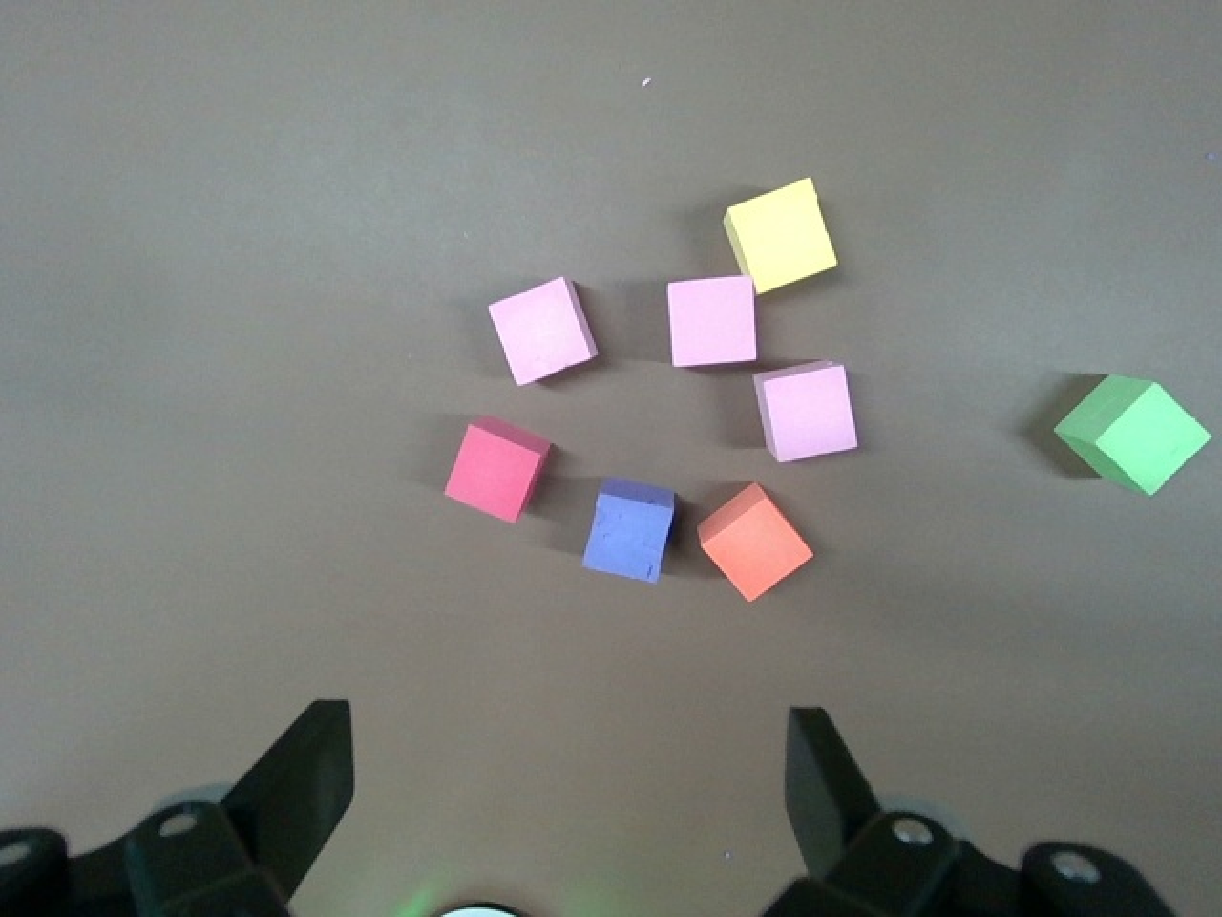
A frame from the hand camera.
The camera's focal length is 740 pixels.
Turn this picture upside down. Is the purple block seen at x=804, y=400 then on the right or left of the pink block seen at x=545, y=335?
Answer: Left.
Discarding the one that sits lower in the picture, which of the green block seen at x=1131, y=430 or the yellow block seen at x=778, y=234 is kept?
Answer: The yellow block.
Would it be wrong to deny that the orange block seen at x=749, y=539 is to the left of the pink block seen at x=545, y=335, from the camera's perspective?
Answer: No.
If the photo is cropped starting at the upper edge, would the yellow block seen at x=778, y=234 be removed before the green block seen at x=1131, y=430?
Answer: Yes.
Suppose I flip the picture like a mirror. Where does the purple block seen at x=804, y=400 land relative to the green block seen at x=1131, y=430: left or right?
Answer: Right.
From the camera's view, would pushing the yellow block seen at x=778, y=234 on its left side make it slide toward the green block seen at x=1131, y=430?
Answer: Yes.
